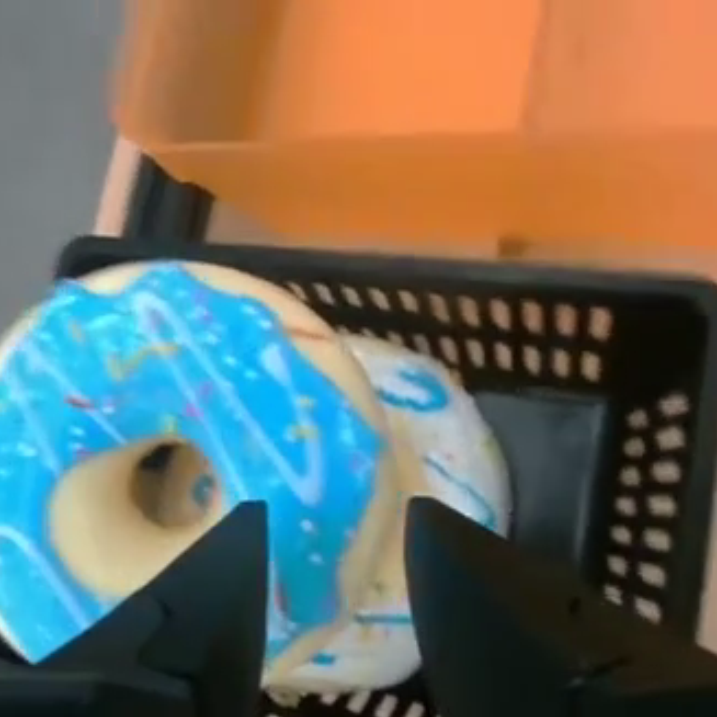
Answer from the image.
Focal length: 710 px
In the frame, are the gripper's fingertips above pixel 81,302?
no
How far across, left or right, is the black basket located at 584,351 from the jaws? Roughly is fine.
right 6 centimetres
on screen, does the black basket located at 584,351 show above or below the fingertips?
above
